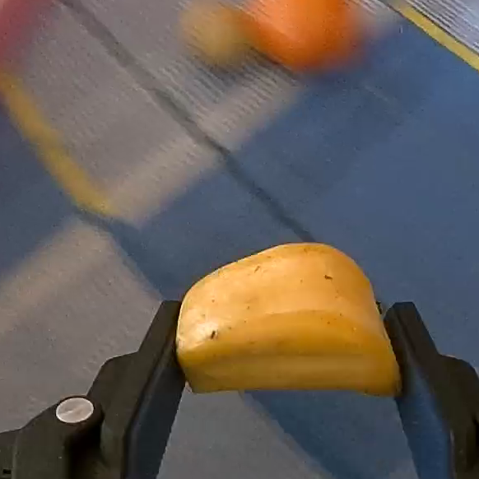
If the camera were focused on the yellow fruit wedge, would switching to the small yellow fruit at pixel <212, 28> mean focusing farther away? -> yes
Suppose the small yellow fruit at pixel <212, 28> gets towed away from the yellow fruit wedge. Which side of the small yellow fruit at pixel <212, 28> is at the front, right or left? -> left
If a laser pointer's dot moved from the yellow fruit wedge to the small yellow fruit at pixel <212, 28> on a screen displaying this picture, would it travel left or right? -> left
If a background remover erased everything farther away than the nearer of the small yellow fruit at pixel <212, 28> and the yellow fruit wedge, would the small yellow fruit at pixel <212, 28> be erased? -> yes
